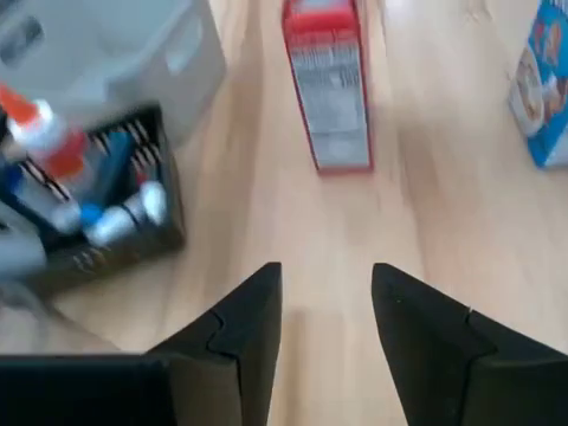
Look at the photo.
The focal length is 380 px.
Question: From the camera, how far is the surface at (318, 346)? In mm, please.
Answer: Roughly 216 mm.

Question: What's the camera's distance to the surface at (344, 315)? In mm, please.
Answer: I'd estimate 223 mm.

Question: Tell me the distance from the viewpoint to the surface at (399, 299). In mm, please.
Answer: Depth: 83 mm.

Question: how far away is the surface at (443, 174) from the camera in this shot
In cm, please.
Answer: Around 25.8 cm.

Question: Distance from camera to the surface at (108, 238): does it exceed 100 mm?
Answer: Yes.

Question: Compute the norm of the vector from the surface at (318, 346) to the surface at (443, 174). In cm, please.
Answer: About 14.1 cm, straight-line.

